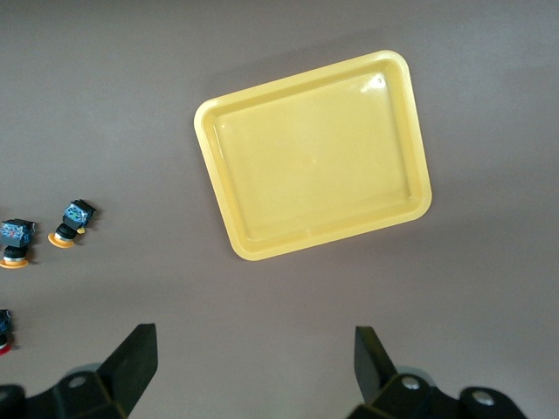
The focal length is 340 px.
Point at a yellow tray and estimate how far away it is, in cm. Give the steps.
Pixel: (313, 153)
Edges: (213, 185), (419, 129)
Size in the image = √((419 - 213)² + (185 - 129)²) = 213 px
True size ≈ 33.3 cm
Distance = focal length · true size / size in the image = 340 · 33.3 / 213 = 53.2 cm
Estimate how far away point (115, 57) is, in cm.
52.3
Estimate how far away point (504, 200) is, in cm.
56.2
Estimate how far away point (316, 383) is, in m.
0.63
